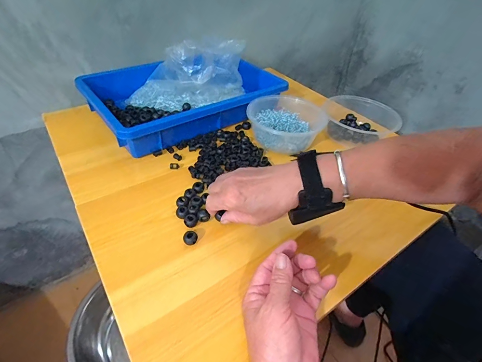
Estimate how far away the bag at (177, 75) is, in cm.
55.8
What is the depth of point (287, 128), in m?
0.496
